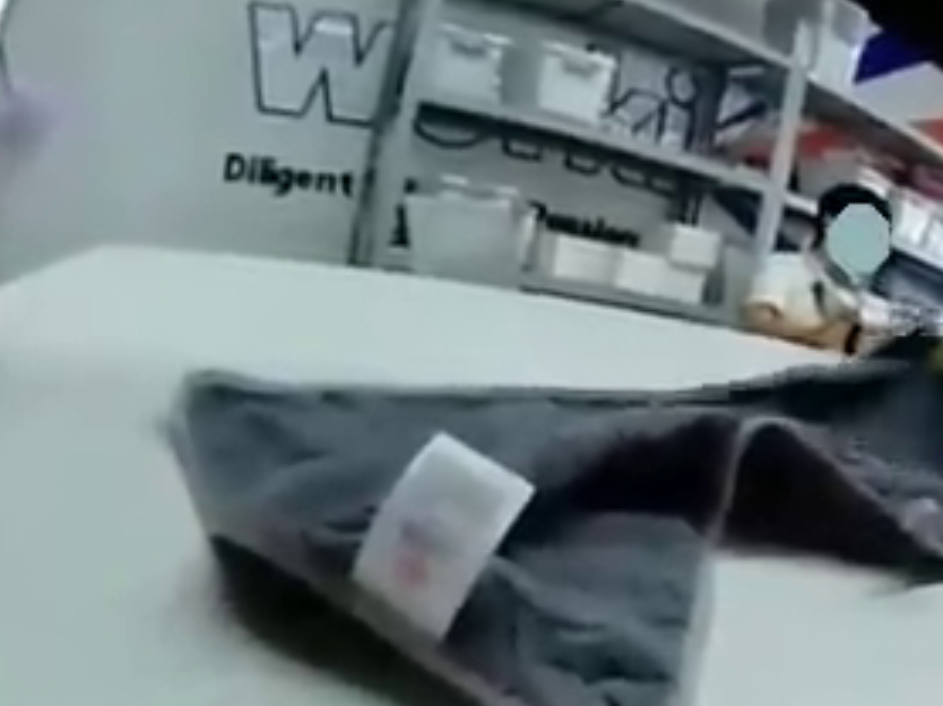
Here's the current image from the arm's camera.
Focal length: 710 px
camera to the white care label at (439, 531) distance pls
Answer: approximately 17.5 centimeters
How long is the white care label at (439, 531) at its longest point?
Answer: approximately 4.6 centimeters
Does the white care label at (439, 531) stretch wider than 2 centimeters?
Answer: yes
